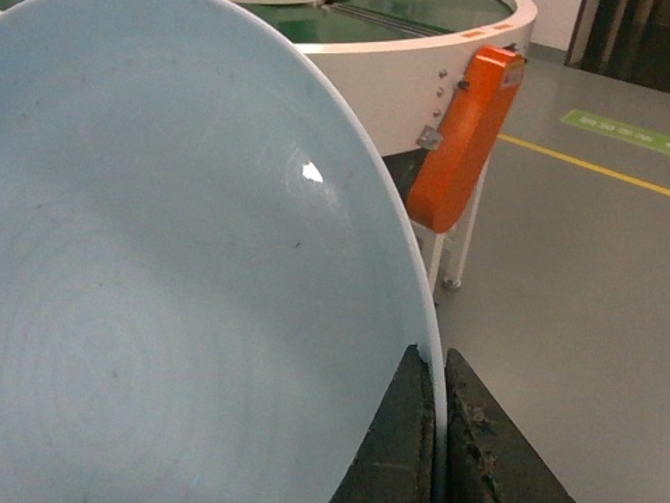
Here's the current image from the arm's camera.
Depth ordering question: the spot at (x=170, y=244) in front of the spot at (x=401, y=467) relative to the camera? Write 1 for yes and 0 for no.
0
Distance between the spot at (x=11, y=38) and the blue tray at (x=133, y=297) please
As the crow flies, the spot at (x=11, y=38) to the blue tray at (x=133, y=297) is 7.0 centimeters.
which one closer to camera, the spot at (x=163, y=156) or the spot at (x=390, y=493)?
Between the spot at (x=163, y=156) and the spot at (x=390, y=493), the one closer to the camera is the spot at (x=390, y=493).
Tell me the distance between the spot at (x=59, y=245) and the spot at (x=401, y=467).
The direct distance between the spot at (x=59, y=245) and the spot at (x=401, y=467) works out to 11.7 centimeters.
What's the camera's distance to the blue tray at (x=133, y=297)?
The distance between the lens and the blue tray at (x=133, y=297) is 14.3 centimeters.
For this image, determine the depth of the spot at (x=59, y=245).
As far as I can tell, the spot at (x=59, y=245) is 15.1 centimeters from the camera.
